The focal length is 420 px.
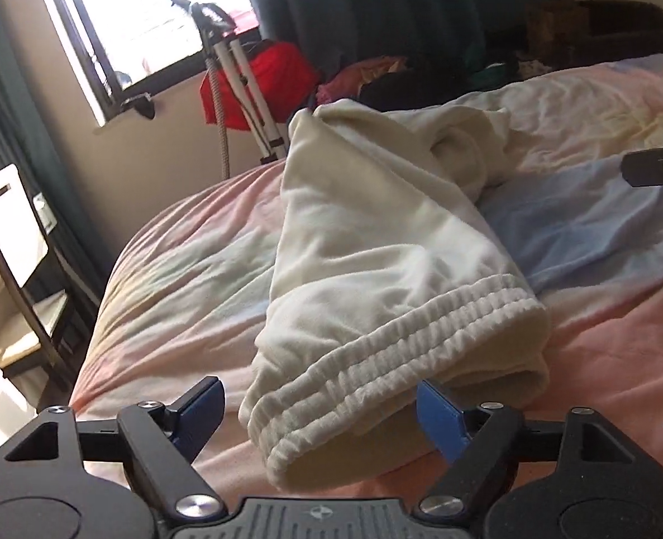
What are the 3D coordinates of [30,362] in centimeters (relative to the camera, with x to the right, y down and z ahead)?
(-102.6, 30.7, 112.4)

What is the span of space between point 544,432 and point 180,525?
8.4cm

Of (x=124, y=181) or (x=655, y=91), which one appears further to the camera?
(x=124, y=181)

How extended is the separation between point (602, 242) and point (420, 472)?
0.264 metres

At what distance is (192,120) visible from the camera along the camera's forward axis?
5.345ft

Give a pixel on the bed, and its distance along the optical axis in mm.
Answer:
[654, 342], 228 mm

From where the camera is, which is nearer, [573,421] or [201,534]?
[201,534]

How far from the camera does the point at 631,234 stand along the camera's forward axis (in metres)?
0.320

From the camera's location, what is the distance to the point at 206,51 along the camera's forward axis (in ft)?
3.613

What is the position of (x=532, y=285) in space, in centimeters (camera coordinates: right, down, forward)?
(16.0, 1.1, 30.6)

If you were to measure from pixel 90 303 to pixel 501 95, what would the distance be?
170.5cm

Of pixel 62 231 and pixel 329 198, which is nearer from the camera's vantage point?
pixel 329 198

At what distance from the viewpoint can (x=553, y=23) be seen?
1355mm

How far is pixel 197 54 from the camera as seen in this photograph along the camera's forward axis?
155.6 centimetres

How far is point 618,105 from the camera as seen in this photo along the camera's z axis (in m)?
0.569

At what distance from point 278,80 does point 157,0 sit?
833 mm

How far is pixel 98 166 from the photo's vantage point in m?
1.632

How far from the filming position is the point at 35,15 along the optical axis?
4.058ft
